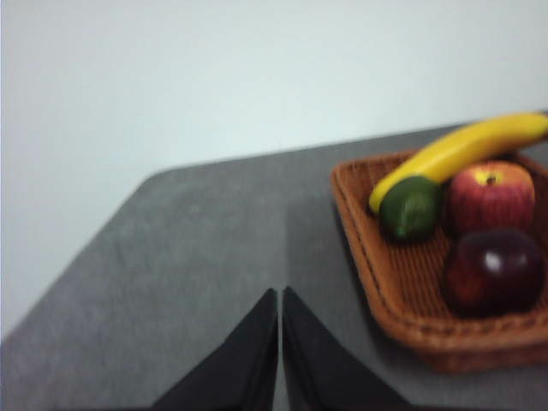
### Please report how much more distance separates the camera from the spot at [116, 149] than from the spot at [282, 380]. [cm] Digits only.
45.7

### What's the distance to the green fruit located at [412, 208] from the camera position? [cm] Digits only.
35.2

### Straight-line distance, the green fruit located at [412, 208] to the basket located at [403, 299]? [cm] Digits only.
8.6

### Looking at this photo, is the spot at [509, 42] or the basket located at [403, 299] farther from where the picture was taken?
spot at [509, 42]

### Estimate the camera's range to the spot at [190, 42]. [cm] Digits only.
65.7

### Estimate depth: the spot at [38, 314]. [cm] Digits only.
39.1

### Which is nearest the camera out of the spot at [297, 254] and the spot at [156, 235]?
spot at [297, 254]

